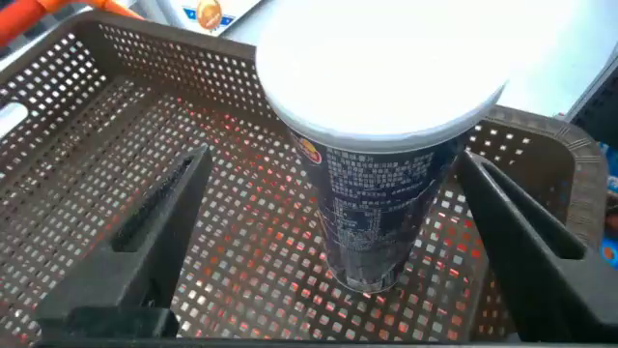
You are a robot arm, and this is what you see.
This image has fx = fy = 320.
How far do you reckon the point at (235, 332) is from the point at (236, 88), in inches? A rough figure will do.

About 9 in.

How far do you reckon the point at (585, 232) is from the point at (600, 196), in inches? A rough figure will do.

About 1 in.

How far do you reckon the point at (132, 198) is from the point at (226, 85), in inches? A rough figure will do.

About 6 in.

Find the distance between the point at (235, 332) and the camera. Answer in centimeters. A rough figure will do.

About 25 cm.

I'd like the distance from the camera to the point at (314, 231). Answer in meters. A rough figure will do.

About 0.29 m.

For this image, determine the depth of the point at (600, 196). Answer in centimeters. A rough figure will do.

About 19 cm.

